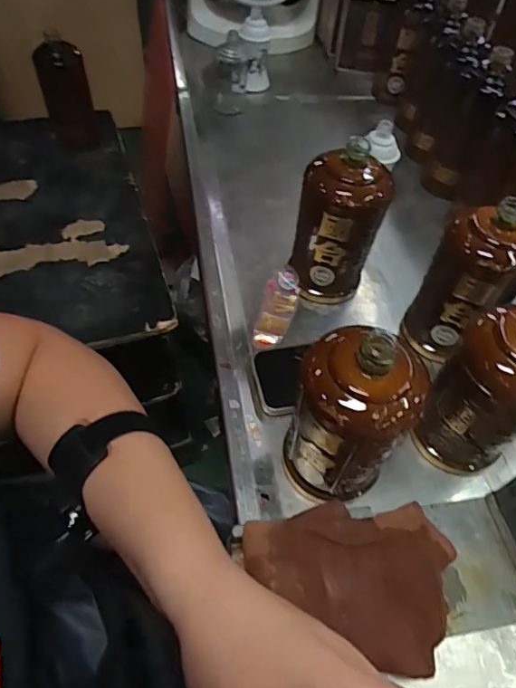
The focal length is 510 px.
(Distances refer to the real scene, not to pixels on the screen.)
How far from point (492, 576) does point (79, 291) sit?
61.9cm

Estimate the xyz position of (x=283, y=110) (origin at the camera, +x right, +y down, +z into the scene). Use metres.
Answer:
(0.044, -0.396, 0.860)

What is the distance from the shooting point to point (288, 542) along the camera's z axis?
0.38m

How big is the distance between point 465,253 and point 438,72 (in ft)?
1.43

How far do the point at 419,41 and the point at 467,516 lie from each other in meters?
0.71

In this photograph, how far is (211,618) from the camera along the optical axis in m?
0.23

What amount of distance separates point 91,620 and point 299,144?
721mm

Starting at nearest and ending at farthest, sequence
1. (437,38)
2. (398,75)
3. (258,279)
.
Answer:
(258,279) → (437,38) → (398,75)

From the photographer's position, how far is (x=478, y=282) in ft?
1.55

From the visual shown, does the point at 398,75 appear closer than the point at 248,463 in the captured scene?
No

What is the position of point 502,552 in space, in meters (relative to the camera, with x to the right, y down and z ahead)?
(0.212, 0.180, 0.435)

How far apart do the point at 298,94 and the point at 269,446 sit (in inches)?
27.06

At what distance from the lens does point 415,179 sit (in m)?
0.79

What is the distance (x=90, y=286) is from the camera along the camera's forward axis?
2.455 ft

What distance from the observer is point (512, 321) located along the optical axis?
395mm

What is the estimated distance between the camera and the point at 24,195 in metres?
0.86

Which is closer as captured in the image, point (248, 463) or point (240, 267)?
point (248, 463)

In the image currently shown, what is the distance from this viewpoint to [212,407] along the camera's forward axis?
1222 millimetres

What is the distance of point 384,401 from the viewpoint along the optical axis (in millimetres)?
343

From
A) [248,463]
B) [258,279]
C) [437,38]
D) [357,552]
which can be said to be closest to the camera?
[357,552]

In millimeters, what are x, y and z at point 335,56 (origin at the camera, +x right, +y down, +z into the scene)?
(145, -539, 947)

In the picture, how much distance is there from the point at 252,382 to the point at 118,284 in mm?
343

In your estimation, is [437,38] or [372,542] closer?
[372,542]
